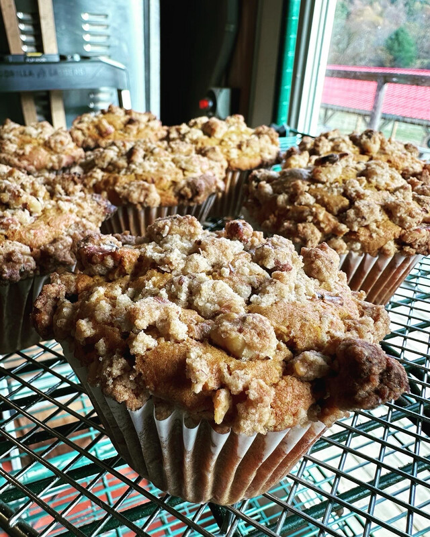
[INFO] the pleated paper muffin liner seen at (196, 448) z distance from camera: 6 inches
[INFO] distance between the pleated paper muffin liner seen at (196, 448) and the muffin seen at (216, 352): 1 inch
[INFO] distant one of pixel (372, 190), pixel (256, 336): Pixel (372, 190)
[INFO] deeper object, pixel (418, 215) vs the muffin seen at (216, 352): Pixel (418, 215)
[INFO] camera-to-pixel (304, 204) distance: 10 inches
